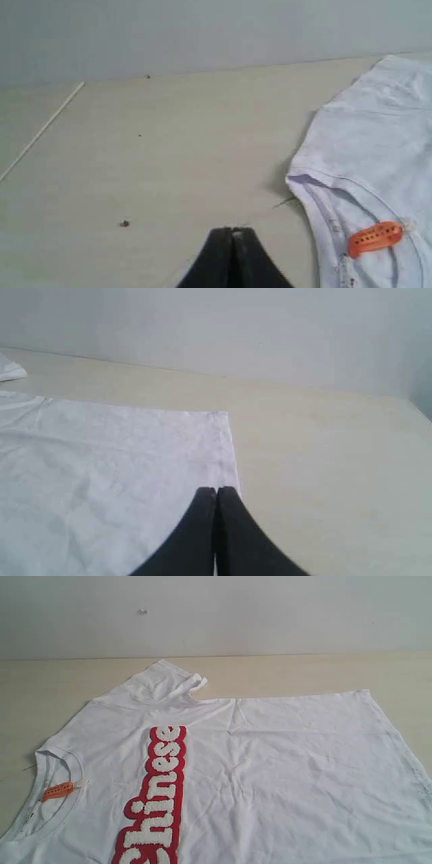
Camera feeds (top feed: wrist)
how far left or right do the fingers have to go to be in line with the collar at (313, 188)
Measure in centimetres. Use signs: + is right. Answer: 8.8
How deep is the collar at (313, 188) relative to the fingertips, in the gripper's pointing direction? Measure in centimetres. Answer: 25.6
